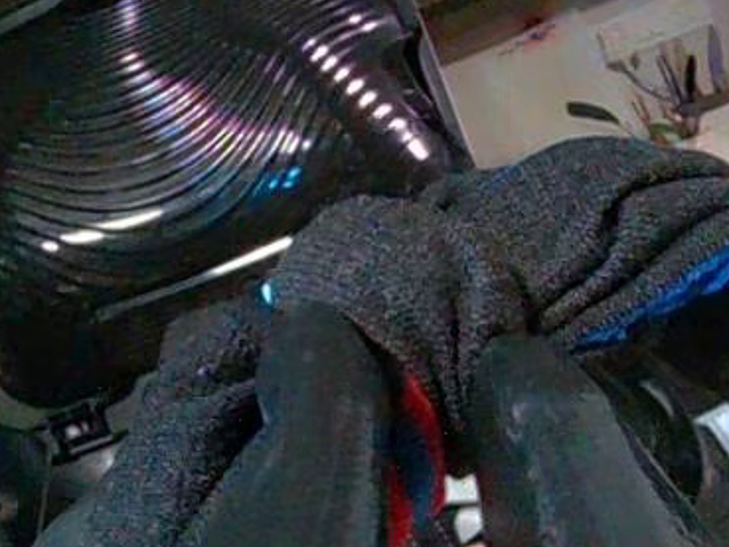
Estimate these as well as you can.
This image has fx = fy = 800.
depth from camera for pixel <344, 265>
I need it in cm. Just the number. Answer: 9.9
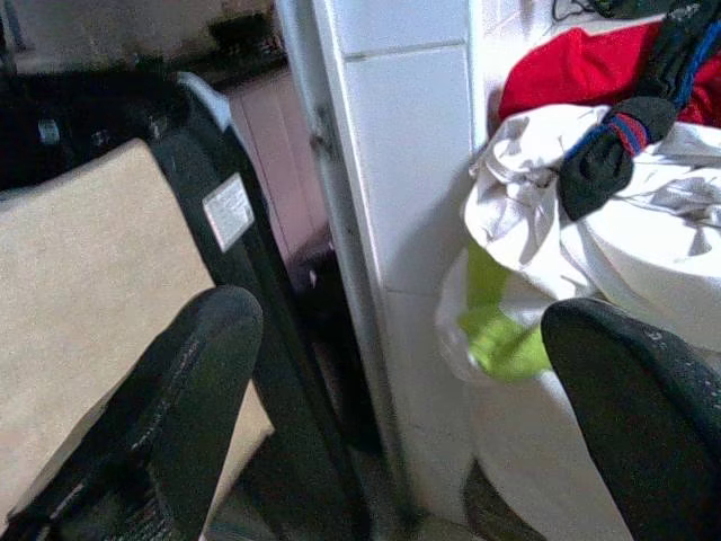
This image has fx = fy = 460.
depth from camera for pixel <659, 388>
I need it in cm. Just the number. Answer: 6.8
